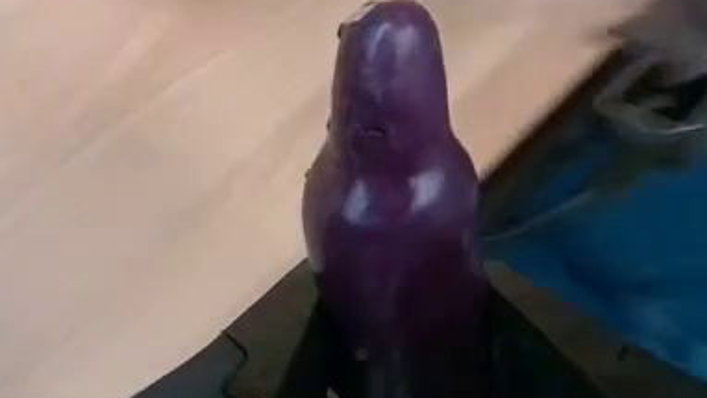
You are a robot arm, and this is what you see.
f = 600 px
**what depth is the point at column 471, row 391 at
A rough figure will do.**
3 inches.

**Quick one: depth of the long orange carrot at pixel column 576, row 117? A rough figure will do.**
Not in view.

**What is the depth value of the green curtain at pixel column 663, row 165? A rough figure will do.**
Not in view.

**Where in the image do you see the eggplant, and how far from the camera (in inches)?**
column 395, row 213, 3 inches

